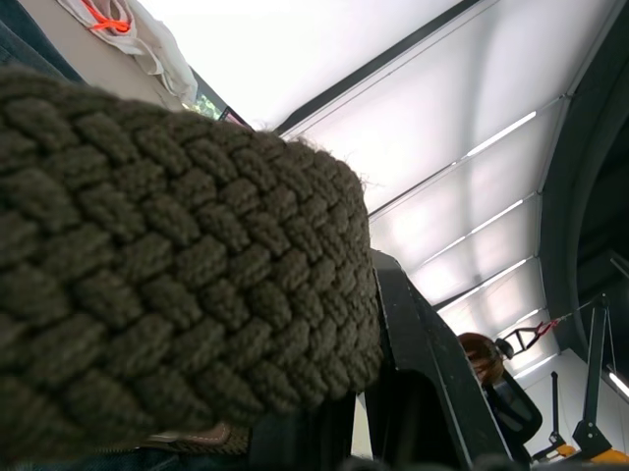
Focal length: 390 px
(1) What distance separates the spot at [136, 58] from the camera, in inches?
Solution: 24.8
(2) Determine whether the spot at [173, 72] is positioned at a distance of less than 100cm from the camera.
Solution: yes
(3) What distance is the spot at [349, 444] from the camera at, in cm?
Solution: 6.6
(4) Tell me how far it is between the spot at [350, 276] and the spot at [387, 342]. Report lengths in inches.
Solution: 0.5
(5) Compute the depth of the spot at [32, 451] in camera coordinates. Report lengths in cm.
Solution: 4.2
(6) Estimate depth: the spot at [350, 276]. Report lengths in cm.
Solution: 6.2
